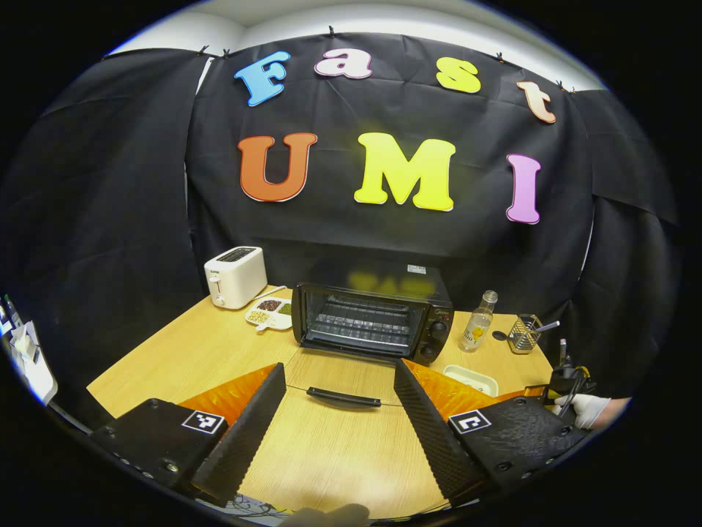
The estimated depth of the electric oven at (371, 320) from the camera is 570 mm.
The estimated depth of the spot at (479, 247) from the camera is 737 mm.
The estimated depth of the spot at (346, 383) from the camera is 413 mm.
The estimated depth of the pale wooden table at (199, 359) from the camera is 414 mm.
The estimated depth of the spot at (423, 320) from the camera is 424 mm.
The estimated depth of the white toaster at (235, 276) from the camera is 594 mm.
